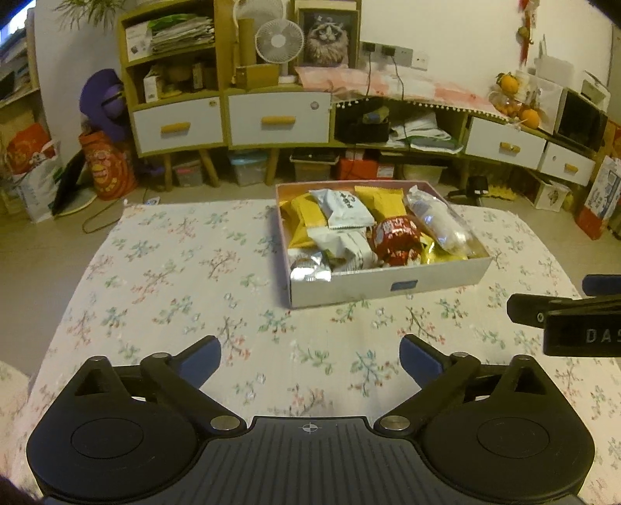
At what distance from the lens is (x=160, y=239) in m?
0.392

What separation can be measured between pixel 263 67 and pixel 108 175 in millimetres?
824

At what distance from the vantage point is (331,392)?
0.793ft

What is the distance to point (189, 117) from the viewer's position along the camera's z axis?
2.923ft

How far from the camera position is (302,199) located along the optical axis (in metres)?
0.388

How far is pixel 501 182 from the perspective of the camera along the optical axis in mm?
1254

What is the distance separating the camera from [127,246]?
15.05 inches

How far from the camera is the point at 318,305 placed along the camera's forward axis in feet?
1.028

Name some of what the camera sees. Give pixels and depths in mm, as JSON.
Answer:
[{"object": "shallow white box", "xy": [388, 286], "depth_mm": 305}, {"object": "floral cloth", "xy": [175, 295], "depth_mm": 319}, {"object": "fan", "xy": [278, 41], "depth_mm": 816}]

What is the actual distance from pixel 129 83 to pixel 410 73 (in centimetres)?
116.0

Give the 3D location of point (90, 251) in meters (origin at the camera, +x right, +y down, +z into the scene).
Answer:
(-0.836, -0.064, 0.864)

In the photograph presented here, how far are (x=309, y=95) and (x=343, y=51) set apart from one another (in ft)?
1.138

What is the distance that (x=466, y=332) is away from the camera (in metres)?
0.285

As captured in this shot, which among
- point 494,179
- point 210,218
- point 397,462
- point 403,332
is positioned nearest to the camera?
point 397,462

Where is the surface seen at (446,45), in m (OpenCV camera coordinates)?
(0.613, -1.013, 0.915)

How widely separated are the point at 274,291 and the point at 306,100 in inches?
32.49

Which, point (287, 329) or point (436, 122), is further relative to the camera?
point (436, 122)

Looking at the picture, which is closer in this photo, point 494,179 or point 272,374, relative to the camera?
point 272,374
